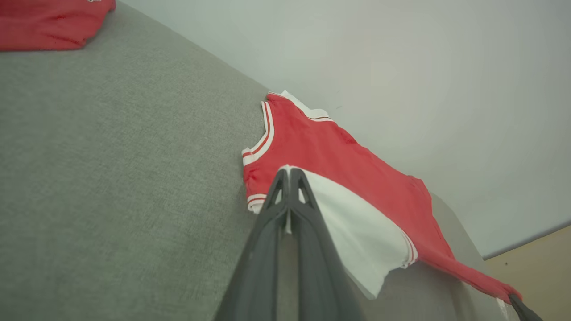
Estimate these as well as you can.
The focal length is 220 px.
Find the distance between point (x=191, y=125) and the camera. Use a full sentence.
Point (x=191, y=125) is at a depth of 231 mm.
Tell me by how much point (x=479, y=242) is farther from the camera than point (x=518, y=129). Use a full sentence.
The camera's distance to point (x=479, y=242) is greater than its distance to point (x=518, y=129) by 410 mm.
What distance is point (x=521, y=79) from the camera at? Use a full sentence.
From the lens, point (x=521, y=79) is about 541 mm away.
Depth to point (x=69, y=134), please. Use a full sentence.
The scene depth at point (x=69, y=134) is 162 mm.
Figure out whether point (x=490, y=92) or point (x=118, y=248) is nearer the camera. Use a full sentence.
Between point (x=118, y=248) and point (x=490, y=92), the one more in the foreground is point (x=118, y=248).
